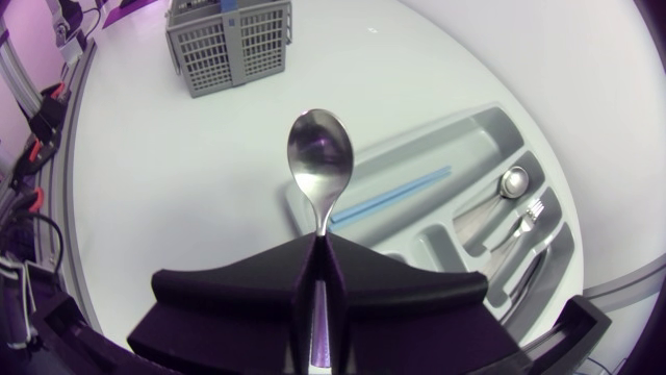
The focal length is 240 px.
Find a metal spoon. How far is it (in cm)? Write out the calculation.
Location: (334, 152)
Opposite edges: (296, 181), (353, 158)
Size in the image = √((353 − 296)² + (181 − 158)²) = 61 px
Real size ≈ 2.7 cm
Depth = focal length × real size / size in the image = 240 × 2.7 / 61 = 10.6 cm
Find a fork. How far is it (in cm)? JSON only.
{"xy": [501, 254], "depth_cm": 22.8}
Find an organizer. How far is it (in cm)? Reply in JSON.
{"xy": [227, 36], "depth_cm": 22.2}
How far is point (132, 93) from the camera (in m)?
0.278
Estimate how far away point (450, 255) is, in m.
0.194
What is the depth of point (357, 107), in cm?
30.8
